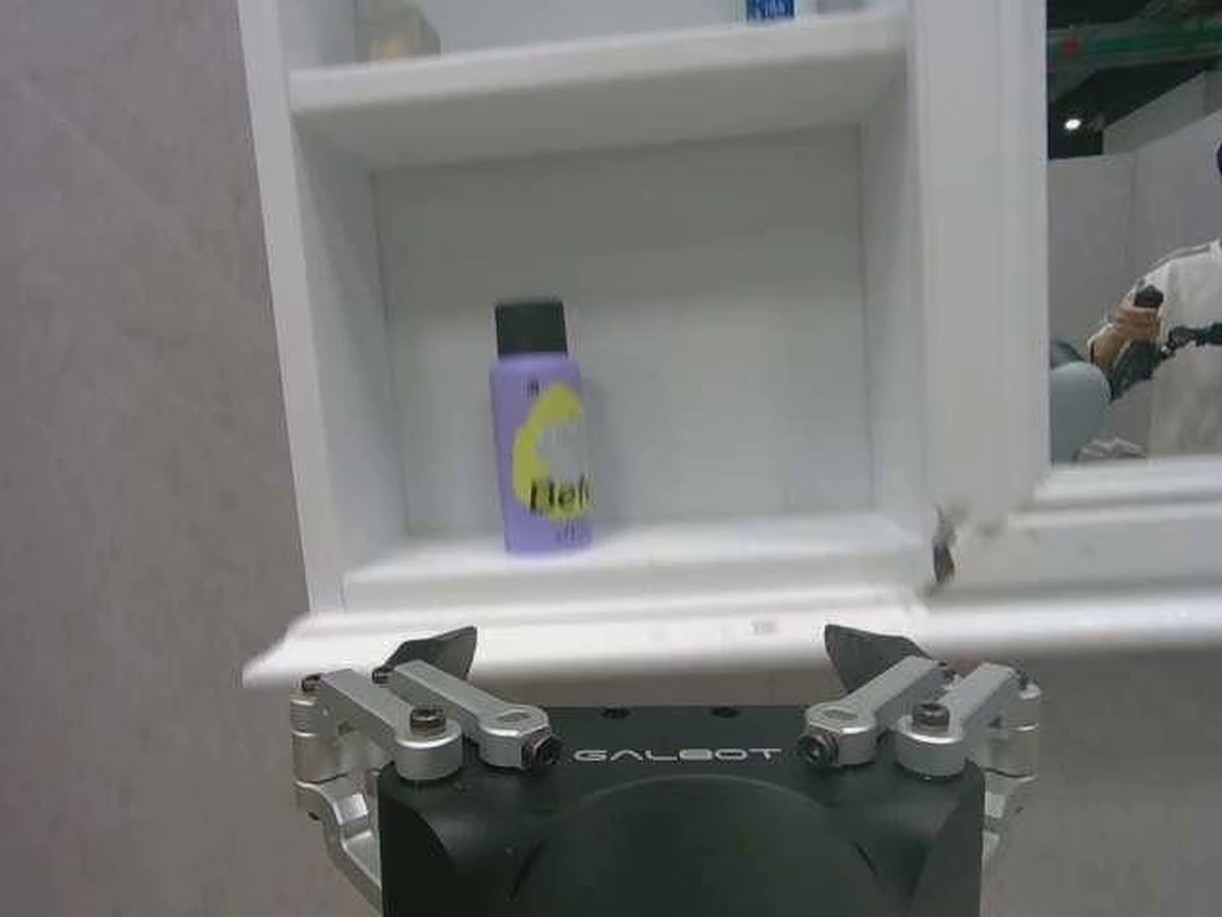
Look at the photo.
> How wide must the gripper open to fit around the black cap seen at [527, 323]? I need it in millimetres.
Something like 32 millimetres.
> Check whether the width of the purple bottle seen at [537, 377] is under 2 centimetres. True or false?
false
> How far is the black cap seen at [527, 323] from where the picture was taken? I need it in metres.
Its depth is about 0.355 metres.
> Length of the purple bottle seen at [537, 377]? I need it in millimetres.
It measures roughly 120 millimetres.
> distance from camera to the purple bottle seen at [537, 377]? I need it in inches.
Looks like 13.9 inches.
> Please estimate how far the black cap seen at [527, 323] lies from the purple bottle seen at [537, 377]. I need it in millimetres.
Around 26 millimetres.
